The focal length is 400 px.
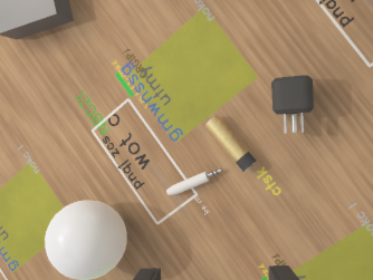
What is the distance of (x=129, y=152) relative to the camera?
1.199 feet

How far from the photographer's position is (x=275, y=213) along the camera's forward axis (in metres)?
0.326

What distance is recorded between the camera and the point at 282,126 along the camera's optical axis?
322 mm

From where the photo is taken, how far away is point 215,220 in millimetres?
342

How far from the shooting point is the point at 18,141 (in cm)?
40.3

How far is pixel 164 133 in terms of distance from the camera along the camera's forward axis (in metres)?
0.354

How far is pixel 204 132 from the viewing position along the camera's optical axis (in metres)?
0.343

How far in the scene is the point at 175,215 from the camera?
354 millimetres

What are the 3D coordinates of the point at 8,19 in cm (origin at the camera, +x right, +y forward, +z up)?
(-15.7, 37.0, 10.6)

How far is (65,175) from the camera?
0.388 metres
